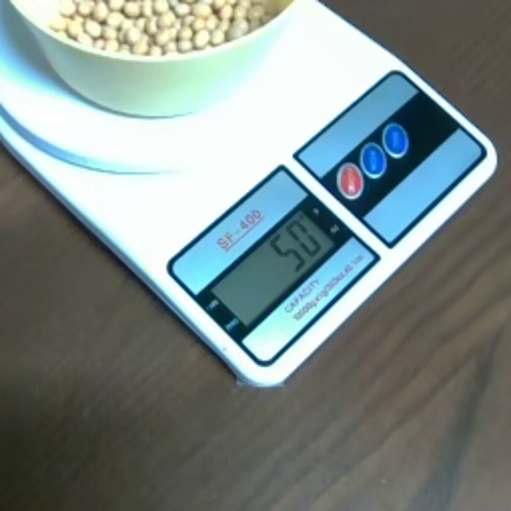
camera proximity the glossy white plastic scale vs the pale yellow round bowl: The pale yellow round bowl
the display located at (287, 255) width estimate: 0.8 inches
